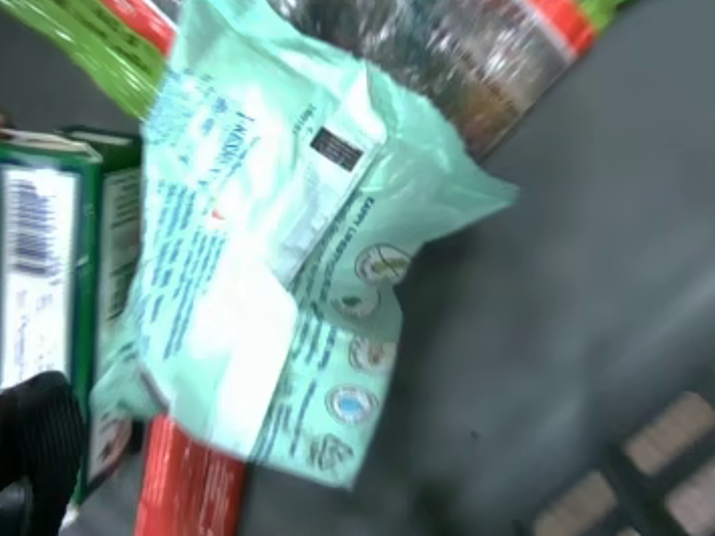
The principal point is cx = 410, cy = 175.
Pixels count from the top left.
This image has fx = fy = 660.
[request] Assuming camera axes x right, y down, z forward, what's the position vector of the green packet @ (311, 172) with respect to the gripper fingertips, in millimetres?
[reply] (-19, -34, 38)
